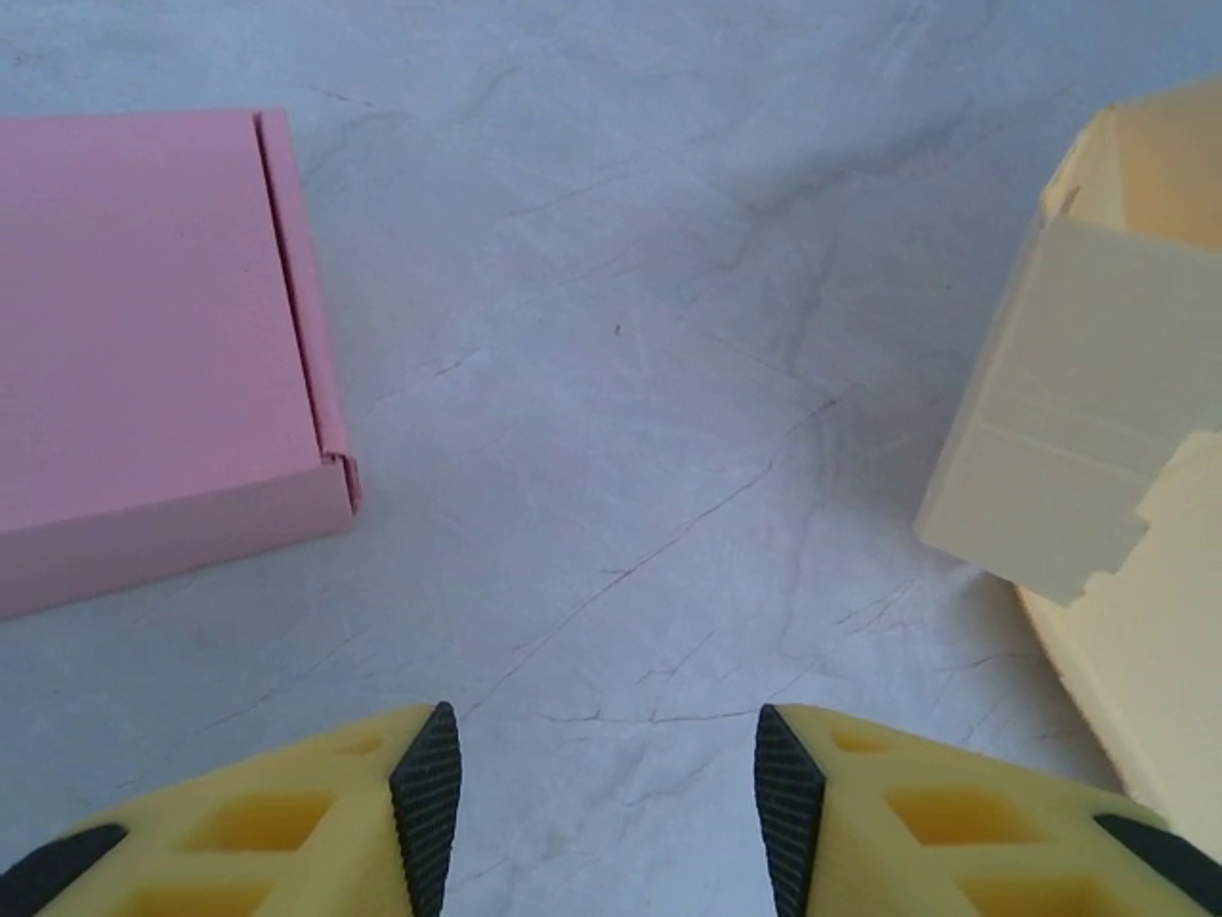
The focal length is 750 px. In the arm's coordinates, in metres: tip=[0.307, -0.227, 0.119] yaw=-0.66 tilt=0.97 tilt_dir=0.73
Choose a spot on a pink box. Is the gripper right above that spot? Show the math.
Pink box: pixel (176, 440)
Where the gripper would land: (503, 800)
Gap right in the image ≈ -0.077 m
Gap up in the image ≈ 0.065 m
Image right, in the arm's axes = (cos(yaw), sin(yaw)) = (cos(-0.66), sin(-0.66)) = (0.790, -0.613)
Image up, in the arm's axes = (-sin(yaw), cos(yaw)) = (0.613, 0.790)
Move = gap right · image right + gap up · image up = -0.077 · (0.790, -0.613) + 0.065 · (0.613, 0.790) = (-0.021, 0.099) m
New position = tip + move = (0.307, -0.227) + (-0.021, 0.099) = (0.286, -0.128) m
Length of the move = √((-0.021)² + 0.099²) = 0.101 m
Lined up (within 0.02 m)? 0.101 ≥ 0.02, so no
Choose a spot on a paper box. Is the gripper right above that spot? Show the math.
Paper box: pixel (1075, 486)
Where the gripper would land: (503, 800)
Gap right in the image ≈ 0.117 m
Gap up in the image ≈ 0.060 m
Image right, in the arm's axes = (cos(yaw), sin(yaw)) = (cos(-0.66), sin(-0.66)) = (0.790, -0.613)
Image up, in the arm's axes = (-sin(yaw), cos(yaw)) = (0.613, 0.790)
Move = gap right · image right + gap up · image up = 0.117 · (0.790, -0.613) + 0.060 · (0.613, 0.790) = (0.129, -0.024) m
New position = tip + move = (0.307, -0.227) + (0.129, -0.024) = (0.436, -0.251) m
Length of the move = √(0.129² + (-0.024)²) = 0.131 m
Lined up (within 0.02 m)? 0.131 ≥ 0.02, so no
